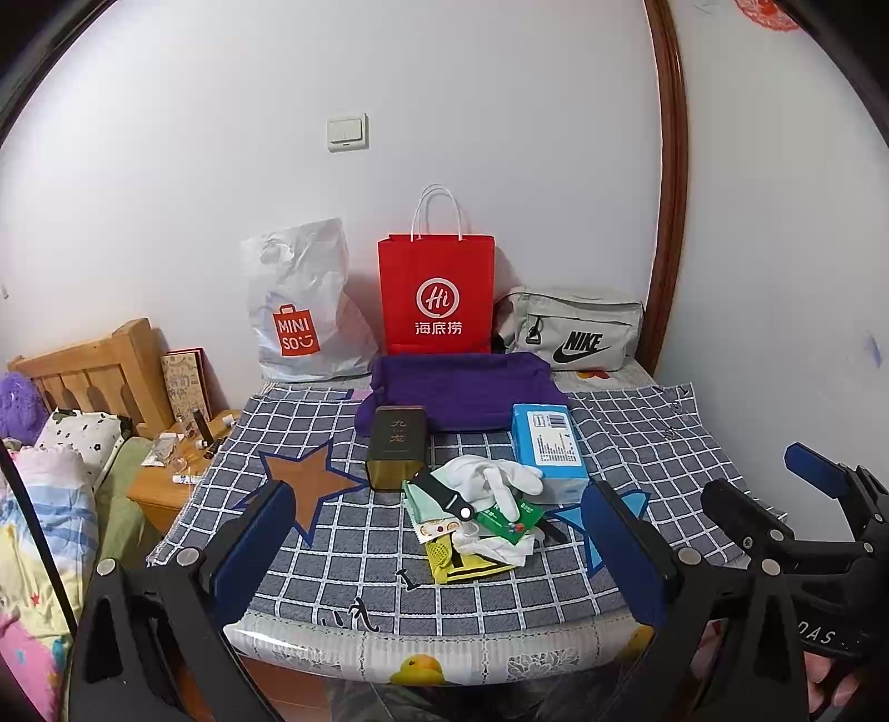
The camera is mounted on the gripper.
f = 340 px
**Question:** The purple cloth tray or the blue tissue box: which one is farther away from the camera?
**Answer:** The purple cloth tray

**Question:** How wide is the red paper bag at <436, 281>, so I know how far to open the claw? Roughly is fine.
**Answer:** About 224 millimeters

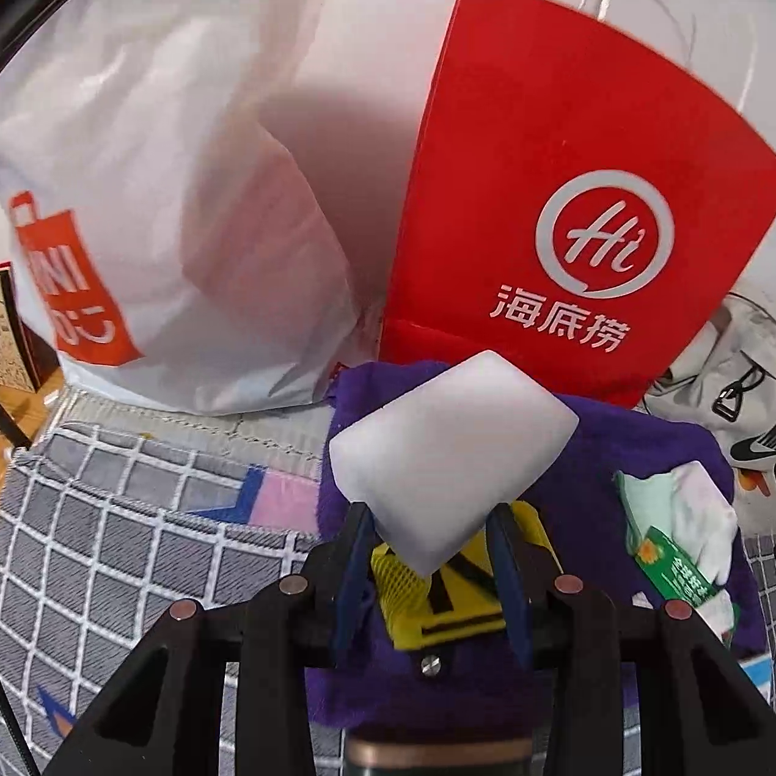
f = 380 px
**Question:** The white sponge or the purple towel: which one is farther away from the camera?
**Answer:** The purple towel

**Question:** How wide is the white sponge, so I know how far to open the claw? Roughly is fine.
**Answer:** About 47 millimeters

